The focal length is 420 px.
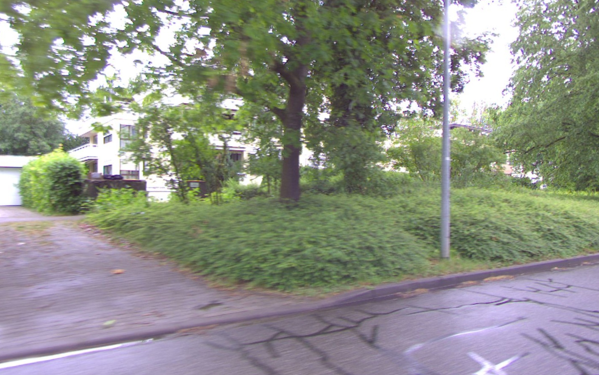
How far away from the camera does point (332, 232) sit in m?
7.52

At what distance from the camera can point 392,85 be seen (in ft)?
30.7

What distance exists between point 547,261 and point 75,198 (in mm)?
15309

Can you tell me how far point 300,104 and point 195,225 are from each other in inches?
141

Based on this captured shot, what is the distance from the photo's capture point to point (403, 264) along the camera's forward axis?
7.42 metres

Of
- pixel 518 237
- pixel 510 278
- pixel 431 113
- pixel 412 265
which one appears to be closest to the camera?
pixel 412 265

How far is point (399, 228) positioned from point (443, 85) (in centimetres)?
298

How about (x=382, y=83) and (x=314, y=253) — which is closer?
(x=314, y=253)

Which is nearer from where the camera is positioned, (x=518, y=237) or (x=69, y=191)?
(x=518, y=237)

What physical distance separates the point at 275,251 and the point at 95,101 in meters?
7.19

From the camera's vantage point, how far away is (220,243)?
730cm

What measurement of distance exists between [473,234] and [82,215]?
1170 cm

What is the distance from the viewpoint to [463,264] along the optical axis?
8096mm

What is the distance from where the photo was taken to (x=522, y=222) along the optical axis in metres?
10.4

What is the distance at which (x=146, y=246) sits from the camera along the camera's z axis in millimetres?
8911

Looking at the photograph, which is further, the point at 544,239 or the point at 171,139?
the point at 171,139

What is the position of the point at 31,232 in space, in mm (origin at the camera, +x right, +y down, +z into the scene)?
(-6888, 1120, 10328)

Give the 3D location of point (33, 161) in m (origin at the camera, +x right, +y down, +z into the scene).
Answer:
(-12.63, -1.19, 19.02)

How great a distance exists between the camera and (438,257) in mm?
8380

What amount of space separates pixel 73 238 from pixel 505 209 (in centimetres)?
1072

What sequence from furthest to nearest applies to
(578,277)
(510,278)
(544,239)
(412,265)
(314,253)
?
1. (544,239)
2. (510,278)
3. (578,277)
4. (412,265)
5. (314,253)

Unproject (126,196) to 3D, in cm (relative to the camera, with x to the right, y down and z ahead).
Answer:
(-620, 30, 1459)

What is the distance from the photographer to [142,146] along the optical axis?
1421 centimetres
